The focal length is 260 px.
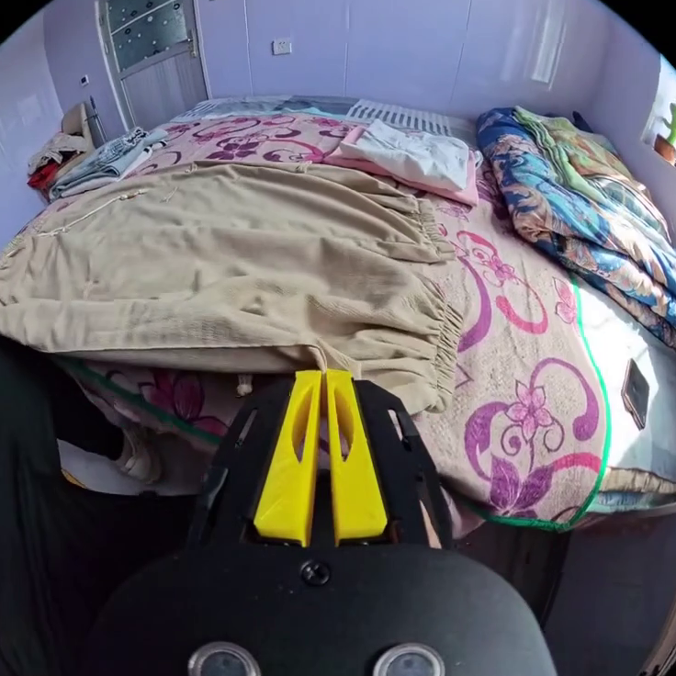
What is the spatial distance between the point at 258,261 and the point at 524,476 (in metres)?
0.376

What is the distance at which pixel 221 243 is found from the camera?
0.995 feet

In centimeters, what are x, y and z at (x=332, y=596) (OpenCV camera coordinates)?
(0.0, 4.9, 3.4)

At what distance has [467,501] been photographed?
0.667 feet

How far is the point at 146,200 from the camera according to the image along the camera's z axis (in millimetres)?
393

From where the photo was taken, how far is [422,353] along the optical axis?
0.775 feet

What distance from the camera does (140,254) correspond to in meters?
0.295

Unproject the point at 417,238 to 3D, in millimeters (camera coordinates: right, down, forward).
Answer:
(105, -134, 328)

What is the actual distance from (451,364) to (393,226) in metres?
0.210

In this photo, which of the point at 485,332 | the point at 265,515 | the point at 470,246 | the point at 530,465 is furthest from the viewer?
the point at 470,246

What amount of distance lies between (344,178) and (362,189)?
0.112ft

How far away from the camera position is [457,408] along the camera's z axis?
22.1 cm

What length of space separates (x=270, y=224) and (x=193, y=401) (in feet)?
0.823

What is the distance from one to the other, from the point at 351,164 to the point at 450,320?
36.6cm

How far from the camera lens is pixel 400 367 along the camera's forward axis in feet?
0.731

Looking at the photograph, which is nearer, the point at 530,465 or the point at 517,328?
the point at 530,465

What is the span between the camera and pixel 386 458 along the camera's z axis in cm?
7.3

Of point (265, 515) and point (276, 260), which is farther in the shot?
point (276, 260)

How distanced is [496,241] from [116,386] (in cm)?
60.1

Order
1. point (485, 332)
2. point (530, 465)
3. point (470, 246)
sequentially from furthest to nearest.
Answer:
point (470, 246)
point (485, 332)
point (530, 465)

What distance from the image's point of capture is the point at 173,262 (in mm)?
291

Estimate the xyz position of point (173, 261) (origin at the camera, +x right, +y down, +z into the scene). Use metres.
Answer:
(-0.211, -0.107, 0.292)

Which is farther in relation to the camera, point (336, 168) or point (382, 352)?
point (336, 168)
